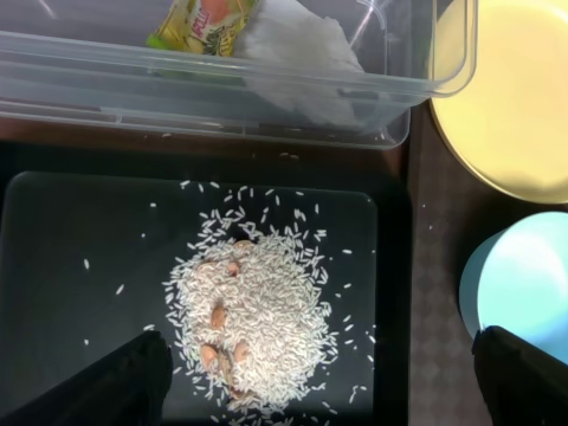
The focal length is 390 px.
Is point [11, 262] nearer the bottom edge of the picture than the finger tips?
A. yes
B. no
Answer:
B
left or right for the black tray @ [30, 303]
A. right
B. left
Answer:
B
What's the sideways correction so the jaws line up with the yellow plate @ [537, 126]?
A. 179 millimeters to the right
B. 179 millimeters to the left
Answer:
A
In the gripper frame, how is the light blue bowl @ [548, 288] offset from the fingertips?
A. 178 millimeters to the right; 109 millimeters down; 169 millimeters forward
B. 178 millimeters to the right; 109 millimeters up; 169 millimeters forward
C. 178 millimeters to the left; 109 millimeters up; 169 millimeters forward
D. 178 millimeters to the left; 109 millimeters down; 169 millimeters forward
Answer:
A
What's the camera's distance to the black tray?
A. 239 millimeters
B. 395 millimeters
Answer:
A
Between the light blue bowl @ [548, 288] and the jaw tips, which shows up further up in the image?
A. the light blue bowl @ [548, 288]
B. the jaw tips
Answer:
A
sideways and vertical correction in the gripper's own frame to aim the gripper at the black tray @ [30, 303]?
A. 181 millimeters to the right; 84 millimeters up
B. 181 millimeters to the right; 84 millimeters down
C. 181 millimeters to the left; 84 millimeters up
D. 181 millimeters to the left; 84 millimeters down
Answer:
D
